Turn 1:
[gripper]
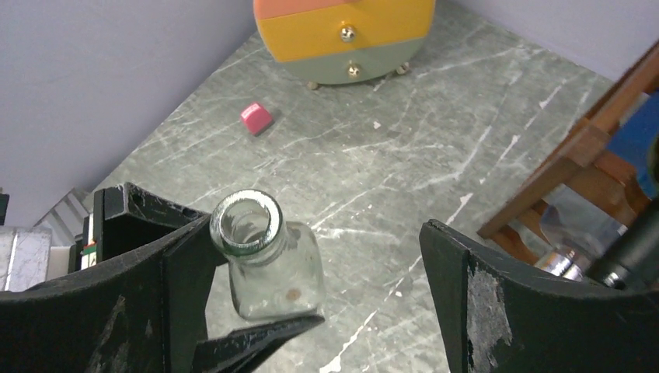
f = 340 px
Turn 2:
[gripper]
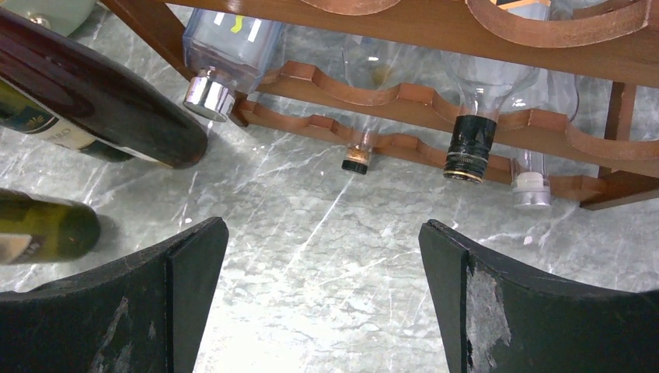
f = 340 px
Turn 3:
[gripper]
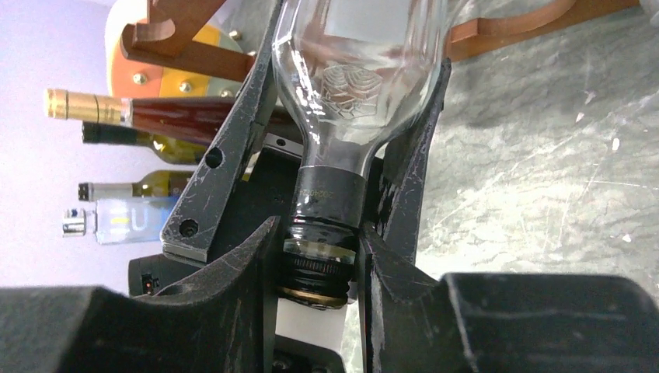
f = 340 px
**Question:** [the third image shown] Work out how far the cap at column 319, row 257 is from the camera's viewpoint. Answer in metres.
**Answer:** It's roughly 0.124m from the lens.

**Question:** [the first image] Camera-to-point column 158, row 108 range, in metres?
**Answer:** Its depth is about 0.621m.

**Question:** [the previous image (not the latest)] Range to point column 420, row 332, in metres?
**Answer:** It's 0.359m away.

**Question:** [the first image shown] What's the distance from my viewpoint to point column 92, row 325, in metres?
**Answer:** The camera is 0.070m from point column 92, row 325.

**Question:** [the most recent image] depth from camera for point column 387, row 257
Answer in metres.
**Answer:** 0.096m or so.

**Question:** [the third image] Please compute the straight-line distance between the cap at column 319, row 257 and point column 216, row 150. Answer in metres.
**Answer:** It's about 0.071m.

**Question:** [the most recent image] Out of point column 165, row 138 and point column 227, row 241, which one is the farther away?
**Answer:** That would be point column 165, row 138.

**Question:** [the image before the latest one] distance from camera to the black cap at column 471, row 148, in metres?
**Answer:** The camera is 0.239m from the black cap at column 471, row 148.

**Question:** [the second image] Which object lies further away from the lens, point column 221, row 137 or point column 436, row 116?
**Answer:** Point column 221, row 137 is more distant.

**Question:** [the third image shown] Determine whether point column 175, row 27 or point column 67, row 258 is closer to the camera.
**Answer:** Point column 175, row 27 is closest.

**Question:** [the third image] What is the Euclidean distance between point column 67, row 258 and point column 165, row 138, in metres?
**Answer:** Somewhere around 0.473m.

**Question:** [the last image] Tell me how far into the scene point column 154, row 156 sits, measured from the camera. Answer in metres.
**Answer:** I'd estimate 0.826m.

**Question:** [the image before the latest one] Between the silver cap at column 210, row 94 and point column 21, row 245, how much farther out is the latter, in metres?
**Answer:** Roughly 0.077m.

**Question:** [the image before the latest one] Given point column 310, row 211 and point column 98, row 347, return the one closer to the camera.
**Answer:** Point column 98, row 347 is nearer.

